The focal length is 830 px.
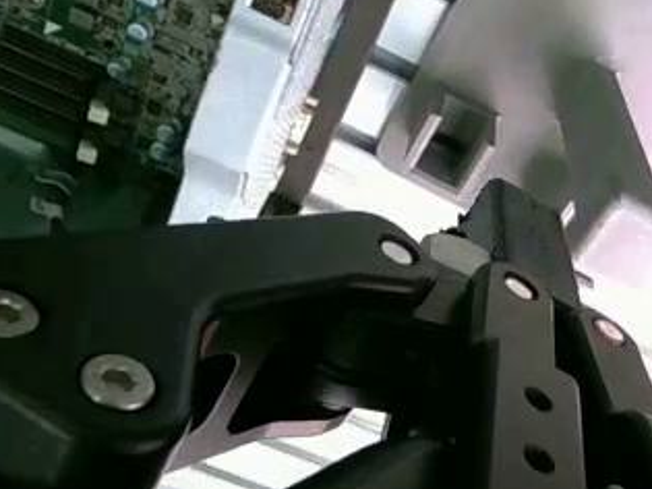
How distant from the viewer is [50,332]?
0.256ft

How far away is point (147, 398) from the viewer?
0.245 feet

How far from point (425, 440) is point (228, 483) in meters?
0.45

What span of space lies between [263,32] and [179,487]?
1.277 ft

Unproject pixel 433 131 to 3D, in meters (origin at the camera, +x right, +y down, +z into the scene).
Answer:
(0.044, -0.046, 0.333)

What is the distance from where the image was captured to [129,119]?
14.84 inches

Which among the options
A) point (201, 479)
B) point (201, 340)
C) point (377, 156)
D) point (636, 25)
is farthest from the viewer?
point (201, 479)

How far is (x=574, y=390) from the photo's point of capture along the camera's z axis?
9.5cm

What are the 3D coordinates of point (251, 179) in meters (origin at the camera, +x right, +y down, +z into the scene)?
(-0.019, -0.017, 0.227)

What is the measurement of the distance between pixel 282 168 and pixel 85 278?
287 millimetres

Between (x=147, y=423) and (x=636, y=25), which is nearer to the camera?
(x=147, y=423)

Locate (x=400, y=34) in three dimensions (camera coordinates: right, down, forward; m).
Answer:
(0.033, -0.091, 0.361)

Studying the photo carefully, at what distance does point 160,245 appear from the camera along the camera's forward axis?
96 millimetres

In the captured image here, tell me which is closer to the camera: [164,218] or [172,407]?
[172,407]

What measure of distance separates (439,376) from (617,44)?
276 mm

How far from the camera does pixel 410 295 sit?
0.11 meters

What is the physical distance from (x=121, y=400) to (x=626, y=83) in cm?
32.2

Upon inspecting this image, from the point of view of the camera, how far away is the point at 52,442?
0.07 metres

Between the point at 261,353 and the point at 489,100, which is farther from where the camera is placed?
the point at 489,100

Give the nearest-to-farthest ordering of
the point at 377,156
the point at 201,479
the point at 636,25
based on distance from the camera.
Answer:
1. the point at 636,25
2. the point at 377,156
3. the point at 201,479

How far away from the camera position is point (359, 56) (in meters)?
0.35

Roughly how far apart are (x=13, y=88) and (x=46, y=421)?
0.34 metres

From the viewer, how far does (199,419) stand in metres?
0.10
